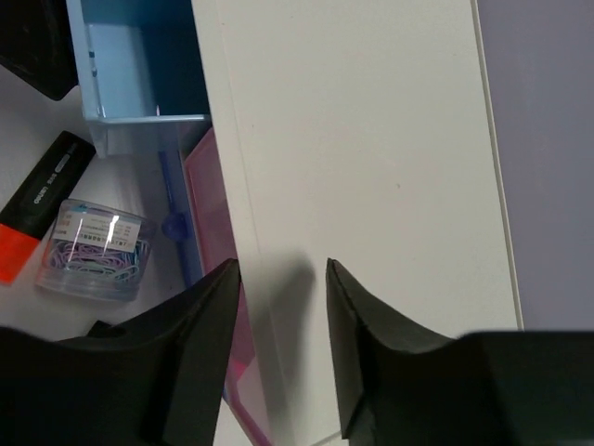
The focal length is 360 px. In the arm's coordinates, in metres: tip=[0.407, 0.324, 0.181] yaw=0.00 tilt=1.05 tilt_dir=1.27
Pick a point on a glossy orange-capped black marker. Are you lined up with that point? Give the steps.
Glossy orange-capped black marker: pixel (30, 213)
Where the gripper would land if it went straight down: (281, 268)
Gap right in the picture ≈ -0.110 m
Gap up in the picture ≈ 0.032 m
Picture right, in the arm's axes = (cos(yaw), sin(yaw)) = (cos(0.00), sin(0.00)) = (1.000, 0.000)
Picture up, in the arm's axes = (-sin(yaw), cos(yaw)) = (0.000, 1.000)
Move = gap right × picture right + gap up × picture up = -0.110 × (1.000, 0.000) + 0.032 × (0.000, 1.000) = (-0.110, 0.032) m
New position = tip + move = (0.407, 0.324) + (-0.110, 0.032) = (0.297, 0.356) m
Distance to move = √((-0.110)² + 0.032²) = 0.115 m
Lined up (within 0.02 m)? 0.115 ≥ 0.02, so no
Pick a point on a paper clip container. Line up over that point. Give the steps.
Paper clip container: pixel (97, 250)
Where the gripper would land if it went straight down: (281, 268)
Gap right in the picture ≈ -0.069 m
Gap up in the picture ≈ 0.008 m
Picture right, in the arm's axes = (cos(yaw), sin(yaw)) = (cos(0.00), sin(0.00)) = (1.000, 0.000)
Picture up, in the arm's axes = (-sin(yaw), cos(yaw)) = (0.000, 1.000)
Move = gap right × picture right + gap up × picture up = -0.069 × (1.000, 0.000) + 0.008 × (0.000, 1.000) = (-0.069, 0.008) m
New position = tip + move = (0.407, 0.324) + (-0.069, 0.008) = (0.338, 0.332) m
Distance to move = √((-0.069)² + 0.008²) = 0.069 m
Lined up before moving (within 0.02 m)? 0.069 ≥ 0.02, so no
